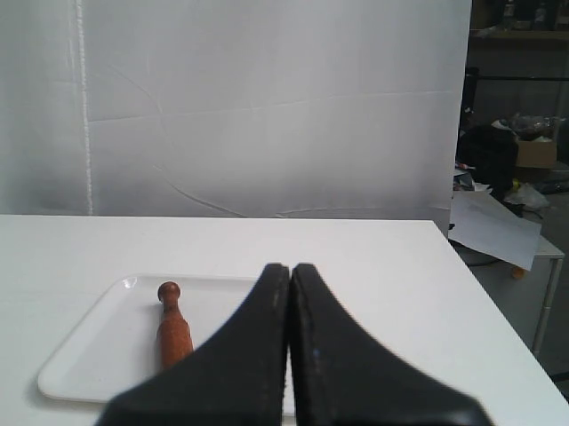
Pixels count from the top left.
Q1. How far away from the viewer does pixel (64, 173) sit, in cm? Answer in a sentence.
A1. The camera is 81.0 cm from pixel (64, 173).

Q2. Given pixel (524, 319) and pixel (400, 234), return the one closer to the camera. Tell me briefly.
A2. Looks like pixel (400, 234).

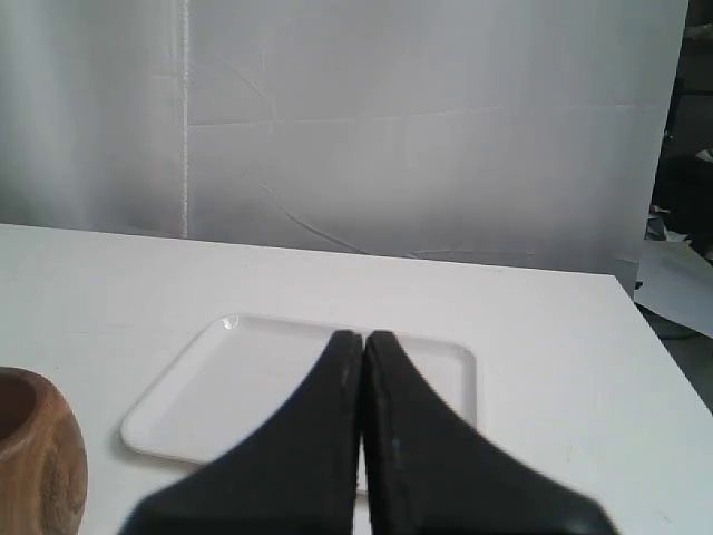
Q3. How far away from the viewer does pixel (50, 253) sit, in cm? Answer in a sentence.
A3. The camera is 70.5 cm from pixel (50, 253).

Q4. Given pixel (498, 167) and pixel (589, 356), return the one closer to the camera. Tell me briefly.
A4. Looks like pixel (589, 356).

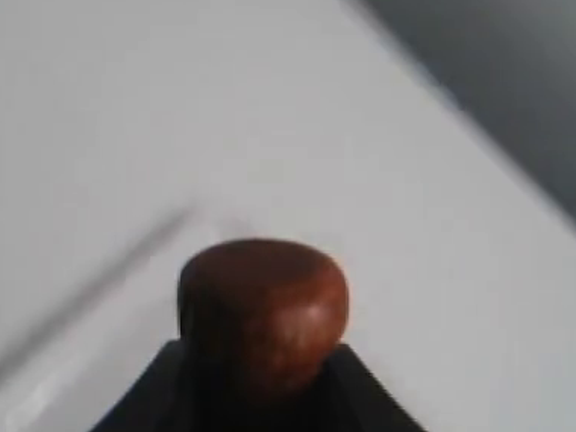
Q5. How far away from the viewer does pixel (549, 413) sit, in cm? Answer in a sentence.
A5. The camera is 49.1 cm from pixel (549, 413).

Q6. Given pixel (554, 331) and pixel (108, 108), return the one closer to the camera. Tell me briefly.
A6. Looks like pixel (108, 108).

